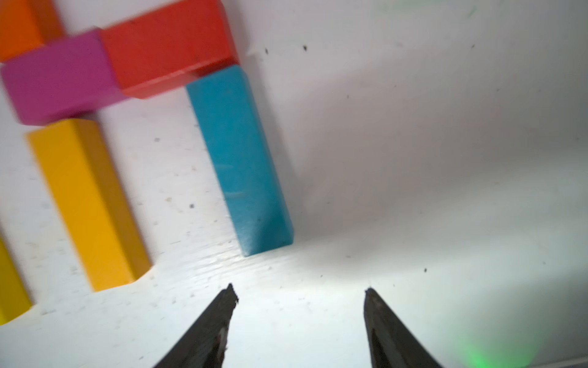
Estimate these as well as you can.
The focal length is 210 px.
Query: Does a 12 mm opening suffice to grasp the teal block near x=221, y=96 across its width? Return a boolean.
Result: False
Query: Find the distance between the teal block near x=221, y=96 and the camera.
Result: Approx. 98 mm.
